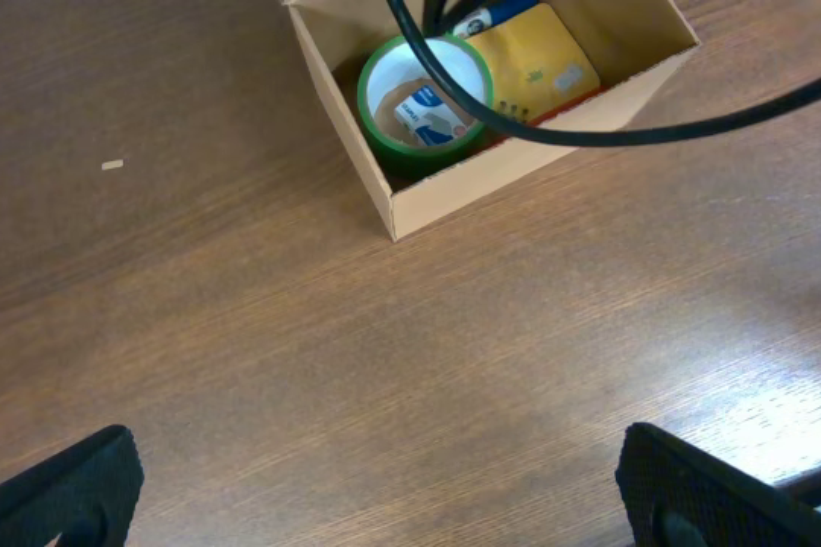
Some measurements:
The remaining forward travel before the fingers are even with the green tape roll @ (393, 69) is 12.3 in.
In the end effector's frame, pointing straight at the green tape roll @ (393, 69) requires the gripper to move up.
